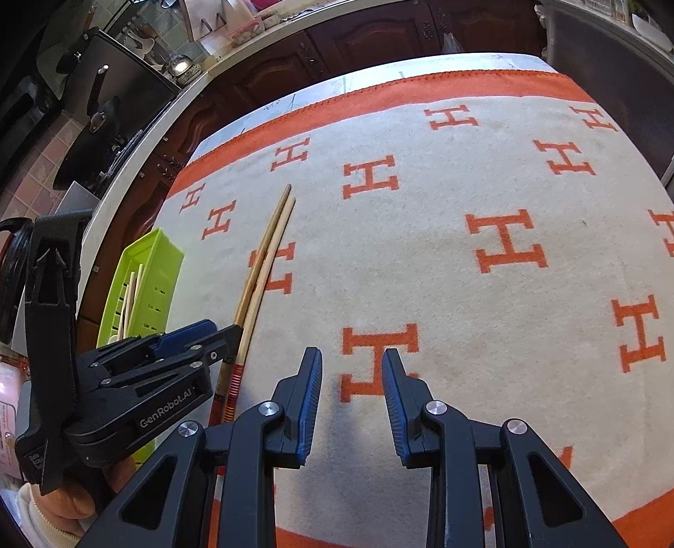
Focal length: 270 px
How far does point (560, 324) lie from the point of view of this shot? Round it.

It's about 4 inches away.

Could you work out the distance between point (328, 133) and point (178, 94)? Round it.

It's about 31 inches.

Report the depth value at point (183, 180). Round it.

The depth is 16 inches.

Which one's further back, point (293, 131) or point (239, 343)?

Looks like point (293, 131).

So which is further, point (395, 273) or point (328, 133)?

My answer is point (328, 133).

